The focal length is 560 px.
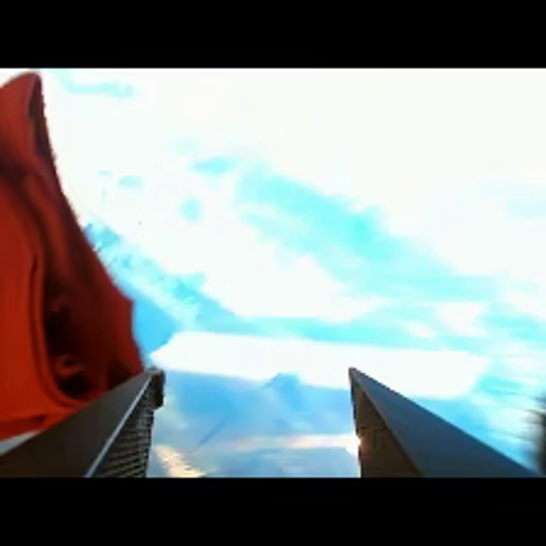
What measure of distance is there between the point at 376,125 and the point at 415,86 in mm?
27

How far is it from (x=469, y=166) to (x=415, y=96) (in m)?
0.047

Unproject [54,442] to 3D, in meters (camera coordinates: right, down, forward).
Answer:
(-0.039, 0.030, 0.120)

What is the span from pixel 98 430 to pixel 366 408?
0.249 feet

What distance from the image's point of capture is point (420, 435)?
0.392ft

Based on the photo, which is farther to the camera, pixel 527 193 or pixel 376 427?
pixel 527 193

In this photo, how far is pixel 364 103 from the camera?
310mm

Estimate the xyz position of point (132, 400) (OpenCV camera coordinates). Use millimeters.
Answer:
(-27, 25, 146)

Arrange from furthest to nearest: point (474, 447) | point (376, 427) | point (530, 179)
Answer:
point (530, 179)
point (376, 427)
point (474, 447)

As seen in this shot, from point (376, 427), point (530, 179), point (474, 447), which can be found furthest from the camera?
point (530, 179)

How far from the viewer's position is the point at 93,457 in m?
0.124

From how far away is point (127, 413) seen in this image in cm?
14.1

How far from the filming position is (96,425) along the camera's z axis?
0.422ft

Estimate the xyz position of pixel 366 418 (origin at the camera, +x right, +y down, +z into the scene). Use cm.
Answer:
(3.7, 3.3, 16.1)

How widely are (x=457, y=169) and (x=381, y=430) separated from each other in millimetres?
209

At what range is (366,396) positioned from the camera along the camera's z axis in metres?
0.154

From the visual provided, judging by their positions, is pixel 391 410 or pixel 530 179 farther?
pixel 530 179

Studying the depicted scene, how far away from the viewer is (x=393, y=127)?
30.8cm

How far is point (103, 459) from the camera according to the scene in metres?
0.128

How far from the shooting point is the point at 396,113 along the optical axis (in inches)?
12.04

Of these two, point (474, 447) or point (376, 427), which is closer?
point (474, 447)

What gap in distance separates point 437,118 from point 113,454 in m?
0.253
